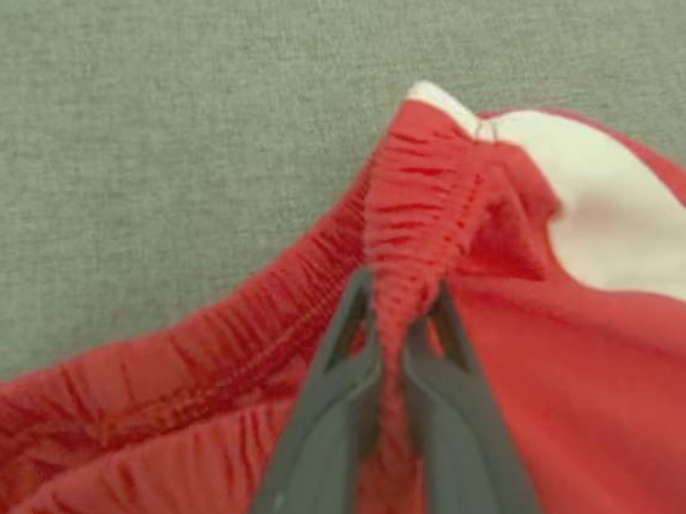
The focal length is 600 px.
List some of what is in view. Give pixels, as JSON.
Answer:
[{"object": "elastic waistband", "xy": [424, 180]}]

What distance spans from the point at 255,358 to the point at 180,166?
2.11 inches

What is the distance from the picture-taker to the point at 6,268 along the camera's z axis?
0.135 m

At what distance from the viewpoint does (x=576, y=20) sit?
0.186 m

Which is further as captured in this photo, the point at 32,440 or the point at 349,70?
the point at 349,70

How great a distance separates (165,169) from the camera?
0.147 m

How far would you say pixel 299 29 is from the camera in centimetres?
16.9

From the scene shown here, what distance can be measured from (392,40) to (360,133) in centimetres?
3.4

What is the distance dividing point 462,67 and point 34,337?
131mm

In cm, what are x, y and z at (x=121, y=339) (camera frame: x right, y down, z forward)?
(-4.8, 1.8, 13.3)

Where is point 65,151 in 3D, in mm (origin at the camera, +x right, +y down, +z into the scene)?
(-66, -25, 146)

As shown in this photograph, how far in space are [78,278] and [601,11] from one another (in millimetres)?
176

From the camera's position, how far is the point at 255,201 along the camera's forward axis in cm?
14.8

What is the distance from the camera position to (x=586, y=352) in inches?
4.98

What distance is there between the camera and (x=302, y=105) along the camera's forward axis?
0.523ft

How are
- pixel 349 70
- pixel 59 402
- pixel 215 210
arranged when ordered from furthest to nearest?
1. pixel 349 70
2. pixel 215 210
3. pixel 59 402

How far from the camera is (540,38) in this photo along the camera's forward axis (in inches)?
7.11

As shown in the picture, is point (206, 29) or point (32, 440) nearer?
point (32, 440)
